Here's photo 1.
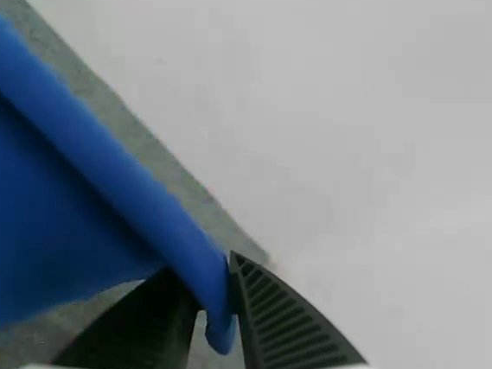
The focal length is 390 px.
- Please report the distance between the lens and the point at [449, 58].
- Approx. 0.450 metres
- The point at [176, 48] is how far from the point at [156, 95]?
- Approx. 0.083 metres
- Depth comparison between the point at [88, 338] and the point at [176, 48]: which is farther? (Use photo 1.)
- The point at [176, 48]
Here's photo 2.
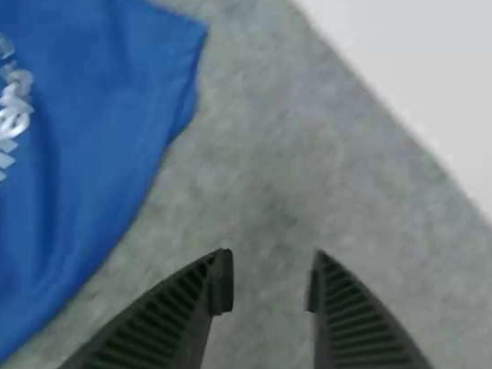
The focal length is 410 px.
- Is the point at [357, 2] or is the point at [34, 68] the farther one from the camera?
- The point at [357, 2]
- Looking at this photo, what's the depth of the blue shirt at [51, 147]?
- Approx. 0.220 metres
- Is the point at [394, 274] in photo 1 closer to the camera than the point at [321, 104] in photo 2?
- No
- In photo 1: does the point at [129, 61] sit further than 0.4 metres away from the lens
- Yes
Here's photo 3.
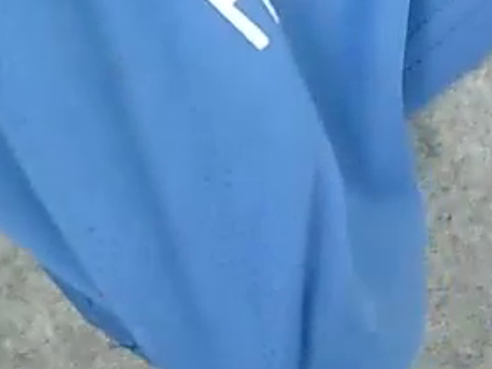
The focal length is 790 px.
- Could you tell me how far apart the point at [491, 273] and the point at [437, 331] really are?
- Approx. 0.026 metres
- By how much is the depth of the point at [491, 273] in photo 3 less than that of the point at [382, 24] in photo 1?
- 0.185 metres
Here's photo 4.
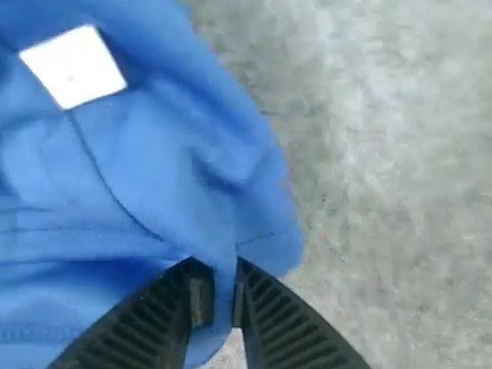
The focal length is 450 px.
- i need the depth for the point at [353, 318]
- Approx. 0.192 metres
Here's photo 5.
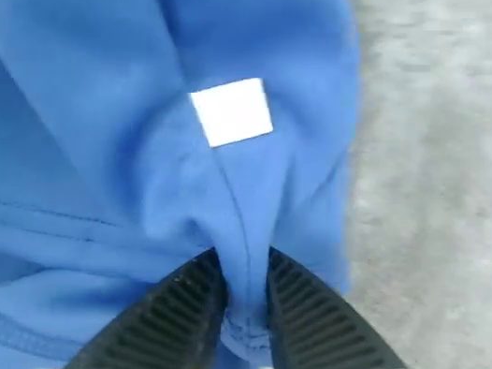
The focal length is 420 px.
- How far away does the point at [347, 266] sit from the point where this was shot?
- Approx. 0.172 metres
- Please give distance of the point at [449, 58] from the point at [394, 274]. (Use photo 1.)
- Approx. 0.312 metres
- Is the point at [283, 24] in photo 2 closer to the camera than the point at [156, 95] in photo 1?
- Yes
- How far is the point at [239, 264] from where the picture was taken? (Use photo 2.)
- Approx. 0.273 metres
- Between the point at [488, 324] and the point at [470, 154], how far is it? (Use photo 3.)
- Approx. 0.062 metres
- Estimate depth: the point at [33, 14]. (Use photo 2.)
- Approx. 0.221 metres
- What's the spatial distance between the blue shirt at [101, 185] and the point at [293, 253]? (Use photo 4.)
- Approx. 0.068 metres
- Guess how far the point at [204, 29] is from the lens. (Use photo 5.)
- Approx. 0.128 metres
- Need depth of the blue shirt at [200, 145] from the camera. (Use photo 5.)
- Approx. 0.131 metres
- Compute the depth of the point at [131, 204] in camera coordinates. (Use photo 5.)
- Approx. 0.138 metres
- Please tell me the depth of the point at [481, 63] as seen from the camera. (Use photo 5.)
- Approx. 0.142 metres
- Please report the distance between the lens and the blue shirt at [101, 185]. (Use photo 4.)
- Approx. 0.134 metres
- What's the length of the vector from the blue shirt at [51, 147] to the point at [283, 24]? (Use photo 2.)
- Approx. 0.189 metres
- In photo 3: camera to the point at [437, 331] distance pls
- Approx. 0.254 metres
